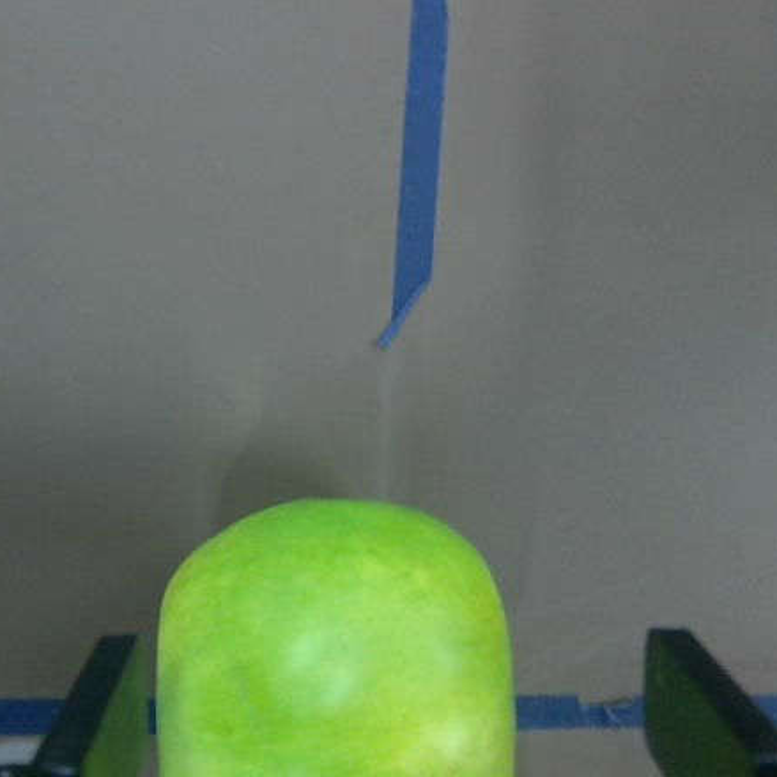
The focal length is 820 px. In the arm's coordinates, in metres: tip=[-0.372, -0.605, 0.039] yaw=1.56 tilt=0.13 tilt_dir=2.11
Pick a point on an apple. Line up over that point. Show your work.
Apple: at (338, 636)
Spot straight below the gripper: (388, 649)
Gap right in the picture ≈ -0.010 m
Gap up in the picture ≈ 0.005 m
Picture right, in the arm's axes = (cos(yaw), sin(yaw)) = (cos(1.56), sin(1.56)) = (0.011, 1.000)
Picture up, in the arm's axes = (-sin(yaw), cos(yaw)) = (-1.000, 0.011)
Move = gap right × picture right + gap up × picture up = -0.010 × (0.011, 1.000) + 0.005 × (-1.000, 0.011) = (-0.005, -0.010) m
Goal = tip + move = (-0.372, -0.605) + (-0.005, -0.010) = (-0.377, -0.615) m
Length of the move = √((-0.005)² + (-0.010)²) = 0.011 m
Lined up already (within 0.02 m)? 0.011 < 0.02, so yes
